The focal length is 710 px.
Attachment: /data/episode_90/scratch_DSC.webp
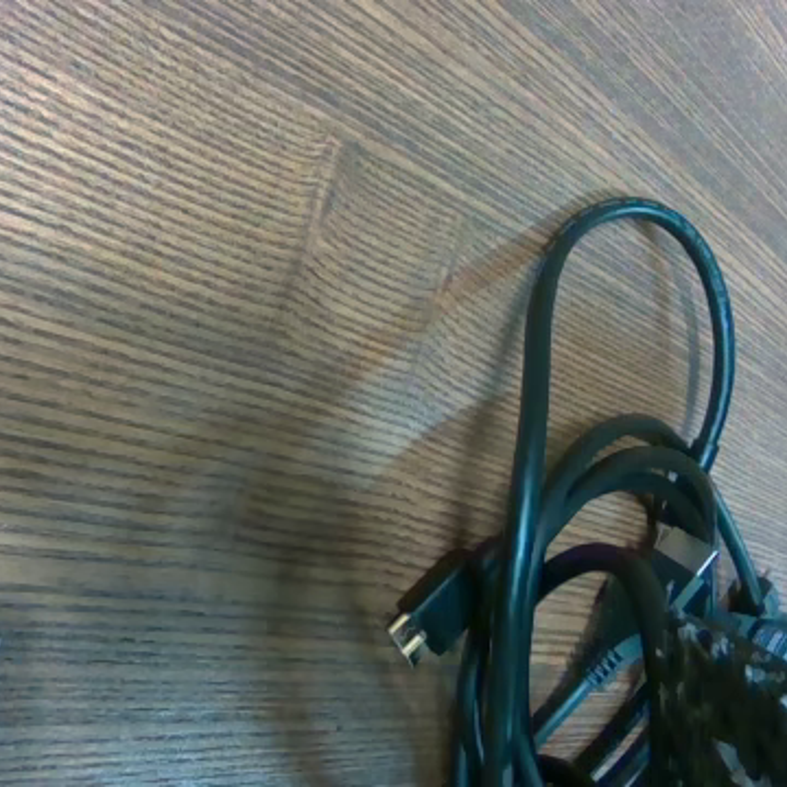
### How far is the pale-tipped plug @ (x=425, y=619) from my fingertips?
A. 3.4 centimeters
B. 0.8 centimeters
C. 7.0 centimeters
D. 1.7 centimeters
C

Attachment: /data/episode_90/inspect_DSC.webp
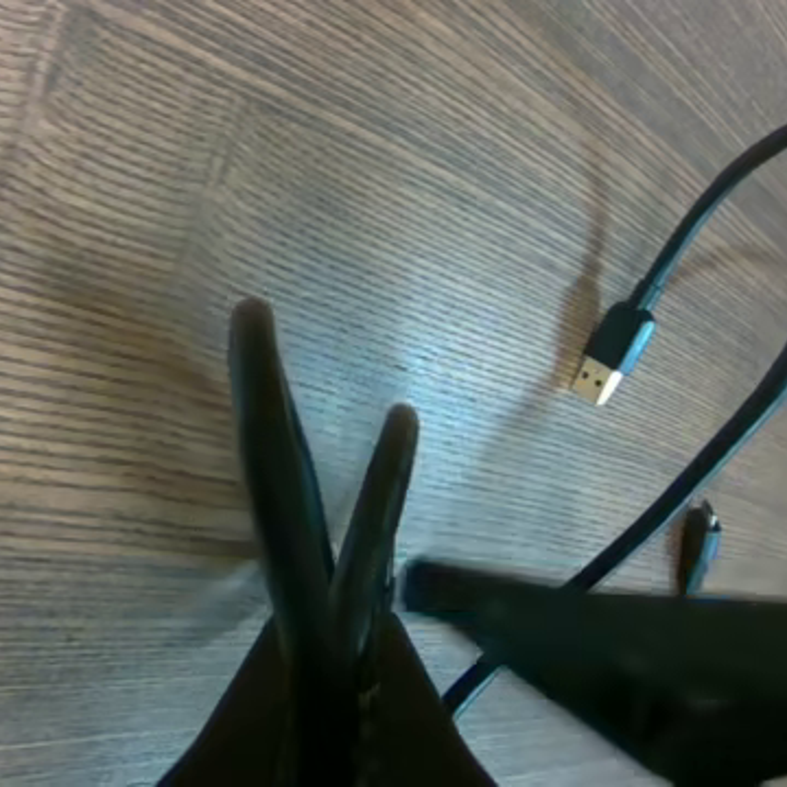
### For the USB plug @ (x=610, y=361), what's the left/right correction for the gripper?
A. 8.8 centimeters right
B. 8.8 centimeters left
A

